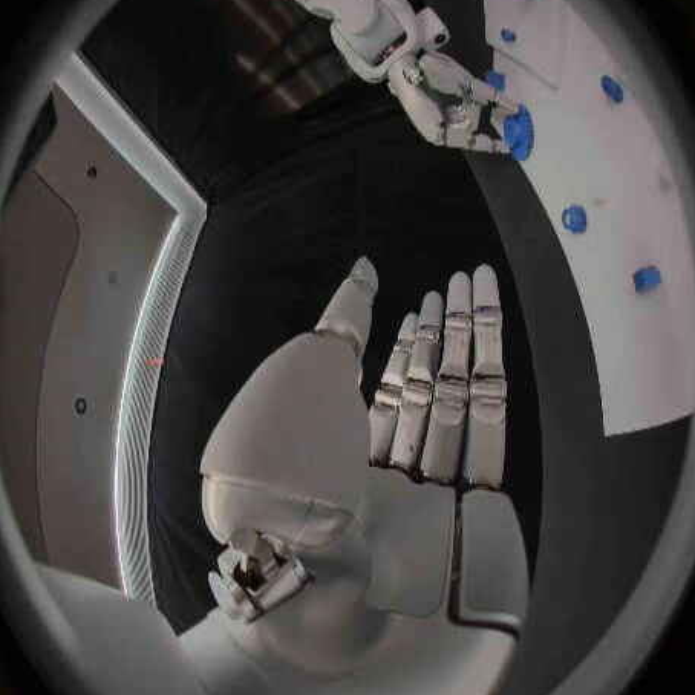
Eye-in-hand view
Q1. which is deeper pixel (317,248) or pixel (279,199)
A1. Pixel (279,199)

Q2. Pixel (199,326) closer than pixel (193,215)? True or false?
A2. True

Q3. Depth comparison between pixel (221,170) and pixel (231,245): which is farther?
A3. Pixel (221,170)

Q4. How far off is pixel (187,276) from whoever took this picture? No need to be exact.
A4. About 1122 millimetres

Q5. how far pixel (193,215) from pixel (221,170)
No need to be exact.
A5. About 355 millimetres

